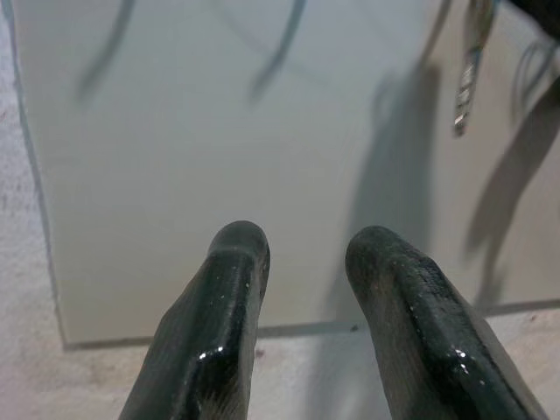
Measured from the camera, the spot at [412, 138] sits behind the spot at [89, 30] by 3 centimeters.
Of the spot at [68, 320] and the spot at [360, 403], nearest the camera position is the spot at [68, 320].
The straight-line distance between the spot at [412, 138] and the spot at [89, 30] is 13 centimeters.
From the lens, the spot at [99, 195] is about 14 centimeters away.
In camera coordinates, the spot at [44, 94] has a depth of 12 centimeters.
